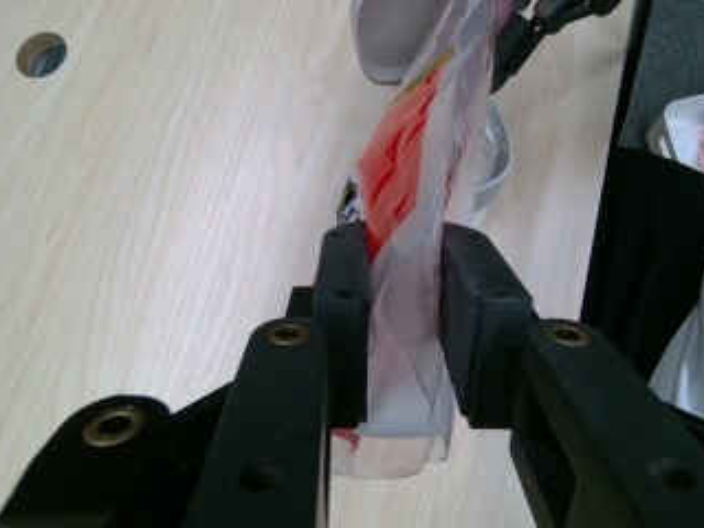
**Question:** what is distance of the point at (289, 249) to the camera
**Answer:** Approximately 0.384 m

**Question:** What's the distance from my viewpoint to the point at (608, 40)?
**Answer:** Approximately 0.398 m

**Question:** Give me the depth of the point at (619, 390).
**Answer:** Approximately 0.063 m

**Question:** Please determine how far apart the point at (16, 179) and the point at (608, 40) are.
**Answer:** Approximately 0.526 m

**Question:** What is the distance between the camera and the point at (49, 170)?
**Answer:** Approximately 0.424 m

